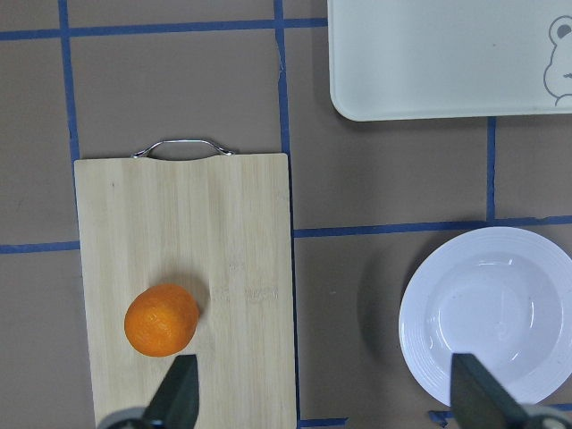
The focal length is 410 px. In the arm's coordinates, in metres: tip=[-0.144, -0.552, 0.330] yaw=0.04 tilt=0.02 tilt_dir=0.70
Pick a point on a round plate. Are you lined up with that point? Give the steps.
Round plate: pixel (489, 297)
Spot straight below the gripper: (294, 238)
Error right in the picture ≈ 0.236 m
Error up in the picture ≈ -0.076 m
Picture right, in the arm's axes = (cos(yaw), sin(yaw)) = (cos(0.04), sin(0.04)) = (0.999, 0.040)
Picture up, in the arm's axes = (-sin(yaw), cos(yaw)) = (-0.040, 0.999)
Move = error right * picture right + error up * picture up = 0.236 * (0.999, 0.040) + (-0.076) * (-0.040, 0.999) = (0.239, -0.066) m
Target = tip + move = (-0.144, -0.552) + (0.239, -0.066) = (0.095, -0.618) m
Distance to move = sqrt(0.239^2 + (-0.066)^2) = 0.248 m
Lined up (within 0.02 m)? 0.248 >= 0.02, so no
